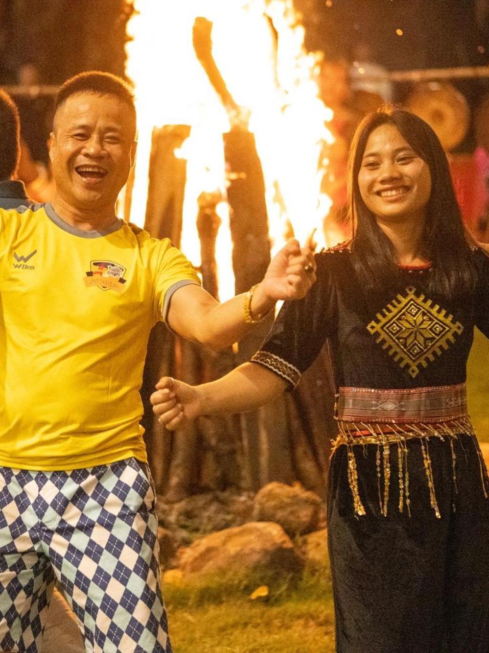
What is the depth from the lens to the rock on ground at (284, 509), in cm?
1116.7
